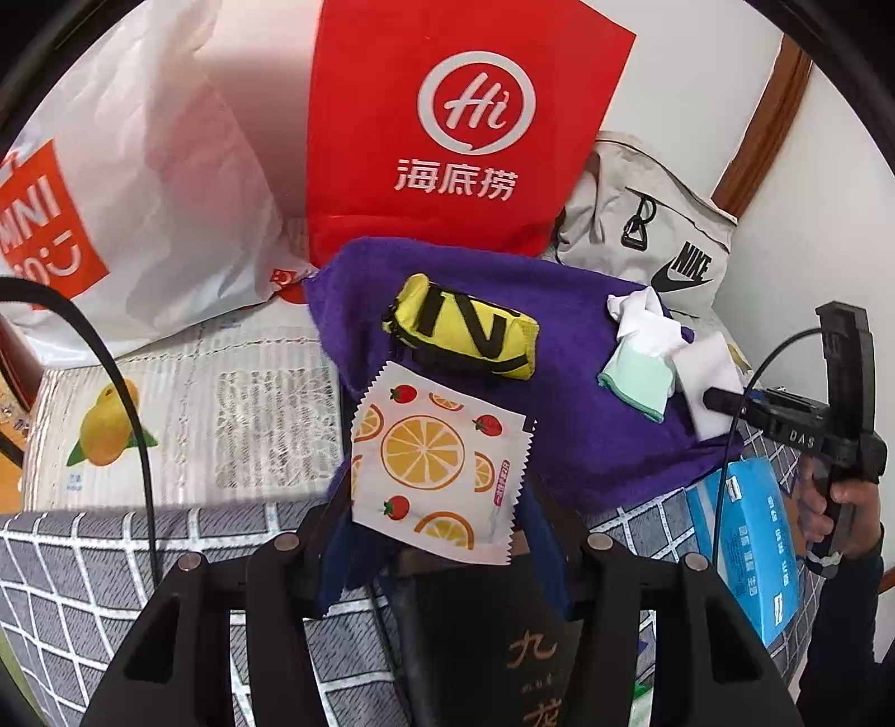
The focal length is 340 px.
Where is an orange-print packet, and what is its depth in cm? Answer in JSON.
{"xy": [431, 465], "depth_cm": 10.4}
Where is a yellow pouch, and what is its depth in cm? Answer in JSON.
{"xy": [465, 330], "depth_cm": 22.9}
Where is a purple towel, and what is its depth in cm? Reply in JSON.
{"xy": [571, 425], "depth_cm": 22.8}
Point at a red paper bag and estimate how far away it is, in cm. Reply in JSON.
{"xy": [448, 140], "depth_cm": 19.8}
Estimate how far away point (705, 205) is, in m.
0.297
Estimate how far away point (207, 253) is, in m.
0.159
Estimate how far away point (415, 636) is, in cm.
9.6
